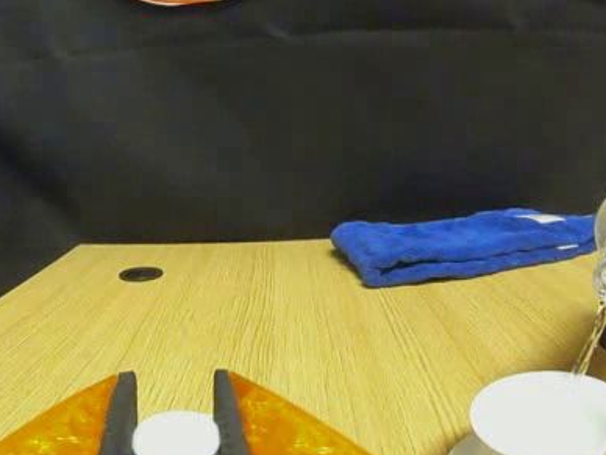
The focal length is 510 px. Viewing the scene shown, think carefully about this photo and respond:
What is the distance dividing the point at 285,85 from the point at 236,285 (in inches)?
13.23

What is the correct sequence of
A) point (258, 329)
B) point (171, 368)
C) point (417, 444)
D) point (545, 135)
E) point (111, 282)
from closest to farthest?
1. point (417, 444)
2. point (171, 368)
3. point (258, 329)
4. point (111, 282)
5. point (545, 135)

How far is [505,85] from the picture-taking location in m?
0.695

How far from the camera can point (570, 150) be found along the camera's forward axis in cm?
72.2

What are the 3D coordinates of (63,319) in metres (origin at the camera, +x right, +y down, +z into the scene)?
(-0.252, 0.121, 0.488)

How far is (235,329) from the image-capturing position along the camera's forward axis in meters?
0.497

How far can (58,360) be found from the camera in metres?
0.394

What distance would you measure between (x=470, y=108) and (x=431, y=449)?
57.4 cm

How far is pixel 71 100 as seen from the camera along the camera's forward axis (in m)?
0.703

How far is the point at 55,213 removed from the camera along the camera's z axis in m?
0.779

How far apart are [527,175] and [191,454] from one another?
0.758 meters

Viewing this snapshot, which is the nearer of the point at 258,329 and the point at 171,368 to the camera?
the point at 171,368

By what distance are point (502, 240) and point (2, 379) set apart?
0.599 meters

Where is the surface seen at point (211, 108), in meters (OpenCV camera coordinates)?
(-0.134, -0.202, 0.722)

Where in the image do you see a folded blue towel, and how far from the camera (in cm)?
[461, 243], 64.0 cm

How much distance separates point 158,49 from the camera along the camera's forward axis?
687 mm

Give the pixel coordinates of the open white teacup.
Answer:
(548, 424)

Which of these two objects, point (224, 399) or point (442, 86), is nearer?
point (224, 399)

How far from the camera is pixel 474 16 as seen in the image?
26.07 inches
